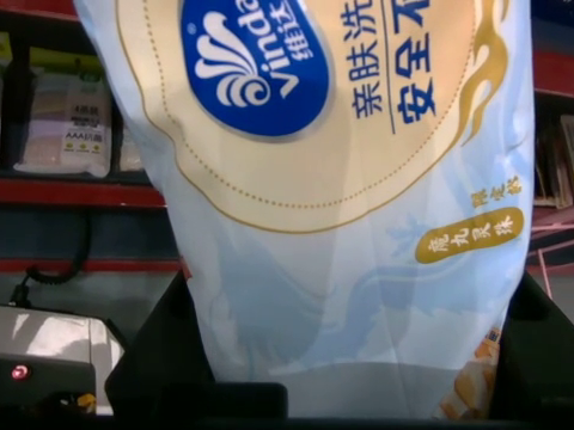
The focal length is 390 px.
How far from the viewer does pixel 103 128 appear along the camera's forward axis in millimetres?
668

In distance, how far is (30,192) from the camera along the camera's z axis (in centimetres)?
64.8

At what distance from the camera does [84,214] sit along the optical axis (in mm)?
1008

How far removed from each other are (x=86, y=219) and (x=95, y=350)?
32.7cm

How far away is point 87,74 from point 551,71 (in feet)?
2.28

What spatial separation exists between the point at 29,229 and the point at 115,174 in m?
0.48

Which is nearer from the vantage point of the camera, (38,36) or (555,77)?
(555,77)

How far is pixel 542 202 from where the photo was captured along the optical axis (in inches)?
33.05

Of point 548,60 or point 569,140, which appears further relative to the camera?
point 569,140

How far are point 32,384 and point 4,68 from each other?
24.78 inches

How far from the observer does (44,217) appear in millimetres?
992

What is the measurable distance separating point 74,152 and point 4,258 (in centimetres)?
50.0

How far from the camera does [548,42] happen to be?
1.224 feet

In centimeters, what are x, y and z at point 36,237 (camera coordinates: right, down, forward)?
(-61.1, 5.4, 98.0)

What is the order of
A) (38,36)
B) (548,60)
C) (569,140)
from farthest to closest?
1. (569,140)
2. (38,36)
3. (548,60)

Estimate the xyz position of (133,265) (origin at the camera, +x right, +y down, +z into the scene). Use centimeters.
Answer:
(-39.5, 13.1, 101.8)

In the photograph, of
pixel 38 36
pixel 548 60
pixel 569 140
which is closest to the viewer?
pixel 548 60

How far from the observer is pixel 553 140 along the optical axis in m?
0.90

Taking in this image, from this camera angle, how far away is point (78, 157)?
64.1 centimetres

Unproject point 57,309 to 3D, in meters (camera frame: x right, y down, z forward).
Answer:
(-0.573, 0.239, 1.002)

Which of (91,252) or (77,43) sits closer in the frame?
(77,43)

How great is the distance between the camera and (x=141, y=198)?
68.3 centimetres

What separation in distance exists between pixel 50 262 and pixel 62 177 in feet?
1.41
